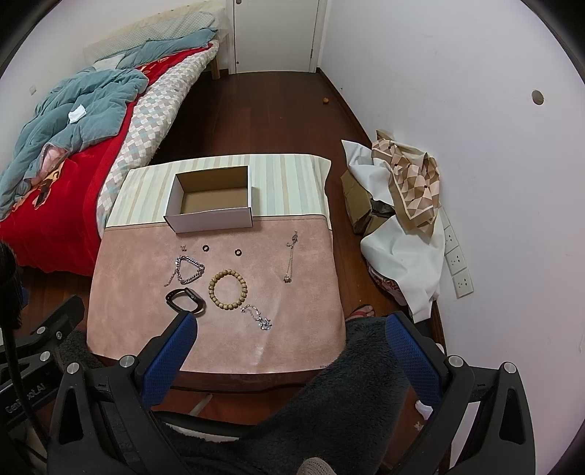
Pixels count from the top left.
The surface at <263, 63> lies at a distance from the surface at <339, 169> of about 5.6 feet.
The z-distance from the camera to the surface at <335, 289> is 1.5 feet.
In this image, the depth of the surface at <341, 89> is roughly 5.0 feet.
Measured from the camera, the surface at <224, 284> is 1.4 feet away.
